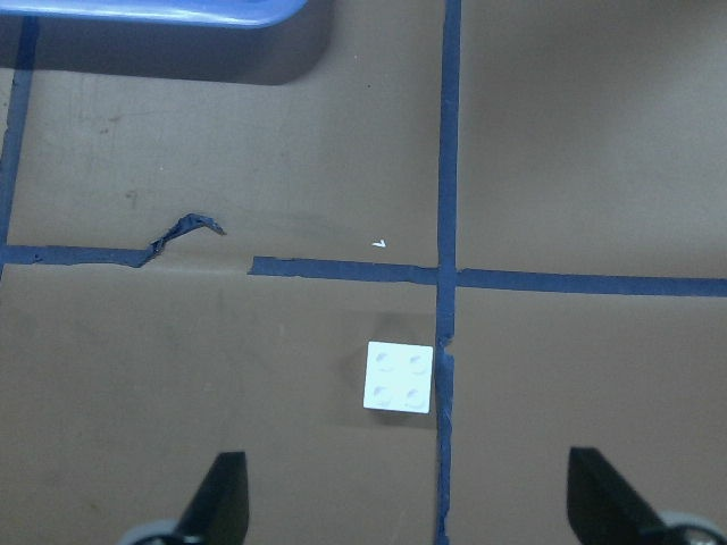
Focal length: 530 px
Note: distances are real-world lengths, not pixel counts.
need distance point (280, 207) to point (367, 82)
Answer:
Roughly 0.086 m.
depth from camera for point (266, 486)
Answer:
Roughly 0.263 m.
is point (151, 182) closer than 0.16 m to the camera
Yes or no?
Answer:
No.
How far away from the viewer does point (367, 82) sit?
Answer:
Roughly 0.296 m.
Give me the depth of point (249, 328).
Answer:
Roughly 0.275 m.
Let me know the depth of point (507, 226).
Answer:
Roughly 0.287 m.
Checking: how far is point (95, 278) from my camera right now?
Answer:
Roughly 0.276 m.
Looking at this photo, what's the depth of point (280, 207)?
Answer:
Roughly 0.284 m.
